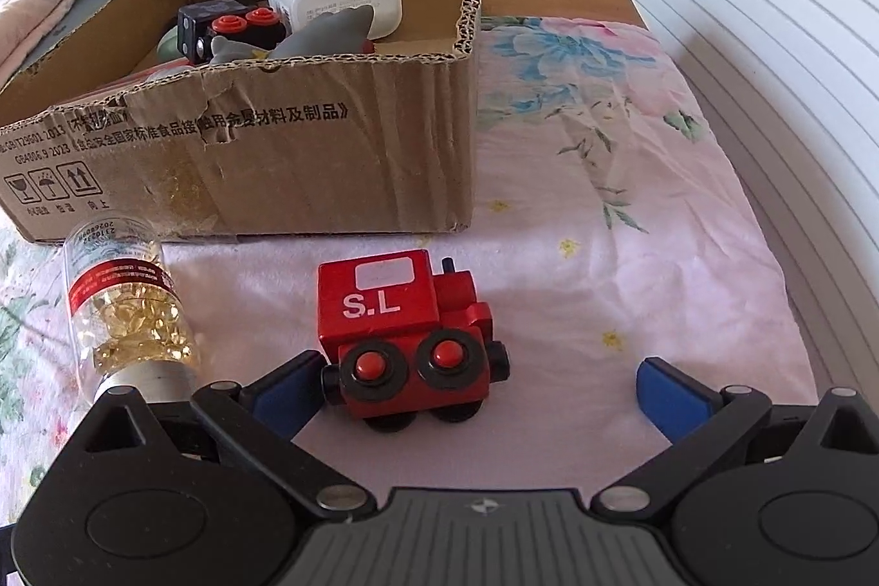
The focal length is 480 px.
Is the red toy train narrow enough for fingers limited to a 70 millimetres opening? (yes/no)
Yes.
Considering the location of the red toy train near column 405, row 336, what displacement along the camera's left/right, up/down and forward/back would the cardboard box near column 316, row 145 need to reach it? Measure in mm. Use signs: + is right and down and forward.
(+31, +58, -9)
